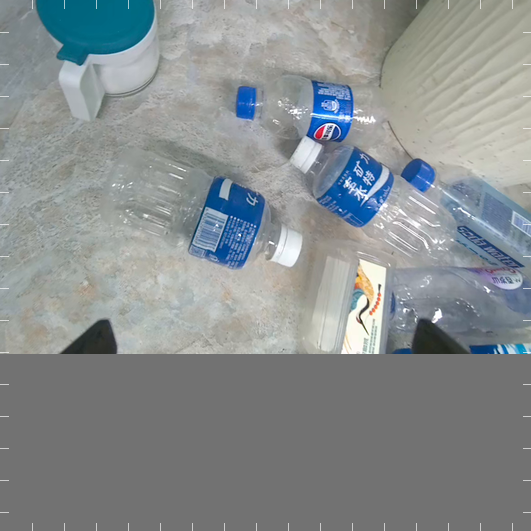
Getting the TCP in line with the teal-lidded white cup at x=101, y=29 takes 12.2 cm left and 6.2 cm up.
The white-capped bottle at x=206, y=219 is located 14.4 cm from the end effector's fingertips.
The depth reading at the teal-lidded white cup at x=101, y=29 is 24.0 cm.
